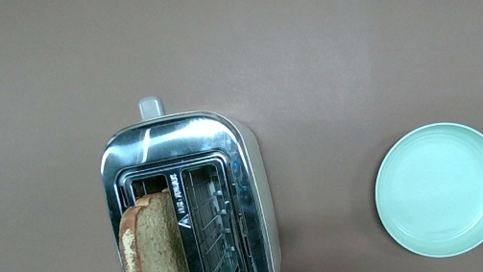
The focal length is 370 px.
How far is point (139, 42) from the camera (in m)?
0.537
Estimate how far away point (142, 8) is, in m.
0.532
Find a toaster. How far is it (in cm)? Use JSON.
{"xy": [201, 156], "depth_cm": 37.1}
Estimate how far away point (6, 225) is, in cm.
56.0
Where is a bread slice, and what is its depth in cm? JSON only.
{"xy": [154, 262], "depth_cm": 35.5}
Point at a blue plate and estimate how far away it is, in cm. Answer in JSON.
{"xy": [442, 185], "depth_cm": 55.7}
